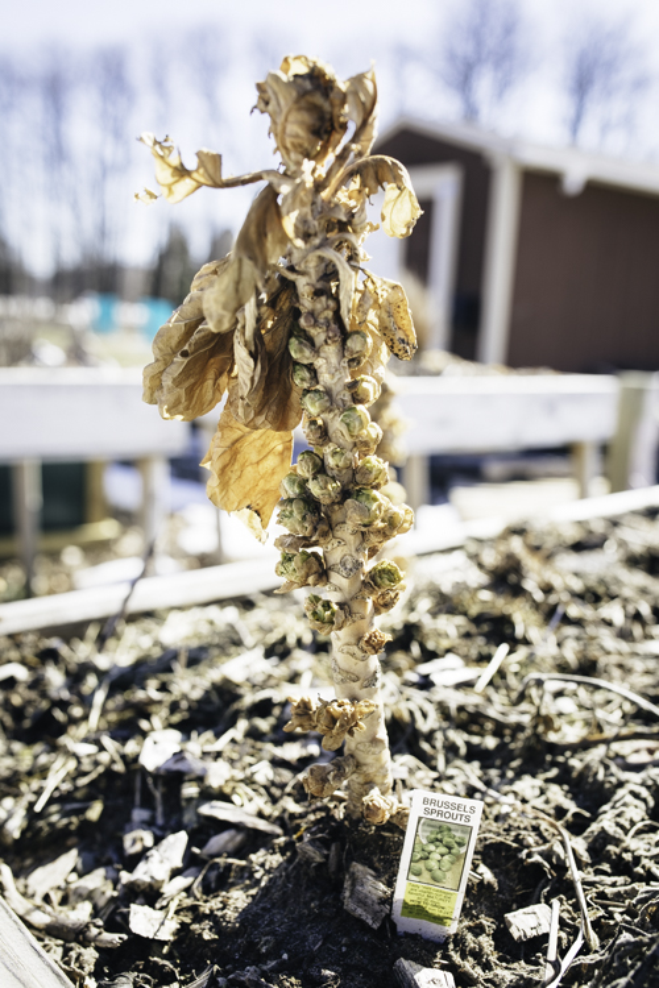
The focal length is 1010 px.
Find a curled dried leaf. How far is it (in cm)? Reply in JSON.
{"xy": [189, 356], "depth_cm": 61.6}
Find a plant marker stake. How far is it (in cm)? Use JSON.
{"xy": [435, 863], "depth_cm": 62.2}
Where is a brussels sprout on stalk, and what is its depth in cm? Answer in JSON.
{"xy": [314, 385], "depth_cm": 60.9}
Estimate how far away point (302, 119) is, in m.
0.563
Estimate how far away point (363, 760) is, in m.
0.668
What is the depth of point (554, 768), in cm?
79.1
